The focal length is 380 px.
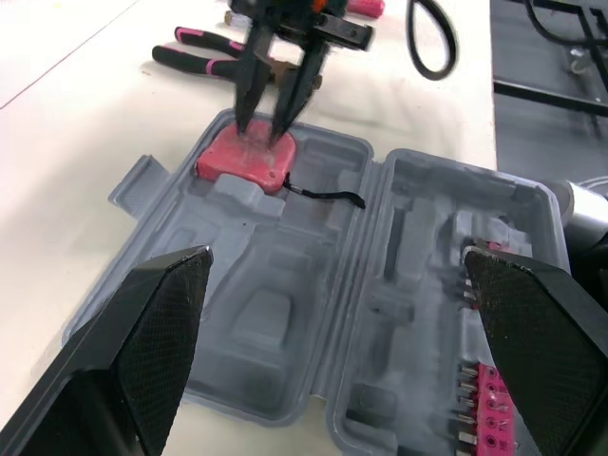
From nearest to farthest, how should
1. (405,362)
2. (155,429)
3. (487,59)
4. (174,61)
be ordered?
(155,429)
(405,362)
(174,61)
(487,59)

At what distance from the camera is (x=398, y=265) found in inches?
8.71

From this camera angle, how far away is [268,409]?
0.567 ft

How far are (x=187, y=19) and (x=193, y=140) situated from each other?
196 mm

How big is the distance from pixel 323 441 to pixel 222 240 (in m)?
0.121

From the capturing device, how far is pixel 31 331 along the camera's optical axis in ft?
0.643

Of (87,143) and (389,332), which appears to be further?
(87,143)

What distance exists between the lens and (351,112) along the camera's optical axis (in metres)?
0.327

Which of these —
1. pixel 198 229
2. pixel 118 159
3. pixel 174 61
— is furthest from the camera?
pixel 174 61

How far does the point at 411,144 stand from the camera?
0.308 meters

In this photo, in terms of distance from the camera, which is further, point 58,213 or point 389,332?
point 58,213

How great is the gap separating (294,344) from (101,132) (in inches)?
8.99

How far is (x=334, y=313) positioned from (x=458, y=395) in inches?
2.94

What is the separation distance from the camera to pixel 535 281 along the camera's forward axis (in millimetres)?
74

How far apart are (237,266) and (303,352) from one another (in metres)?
0.064

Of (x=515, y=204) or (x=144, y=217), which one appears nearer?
(x=144, y=217)

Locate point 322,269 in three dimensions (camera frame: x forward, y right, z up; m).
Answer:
(0.224, 0.011, -0.025)

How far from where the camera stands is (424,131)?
32.0 centimetres

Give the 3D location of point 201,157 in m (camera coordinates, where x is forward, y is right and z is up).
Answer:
(0.255, -0.071, 0.049)

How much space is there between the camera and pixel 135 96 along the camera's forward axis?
12.70 inches

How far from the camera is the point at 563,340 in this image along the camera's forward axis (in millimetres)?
65

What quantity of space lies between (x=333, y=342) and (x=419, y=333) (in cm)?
5.1

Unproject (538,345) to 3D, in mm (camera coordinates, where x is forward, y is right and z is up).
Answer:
(72, 45, -23)
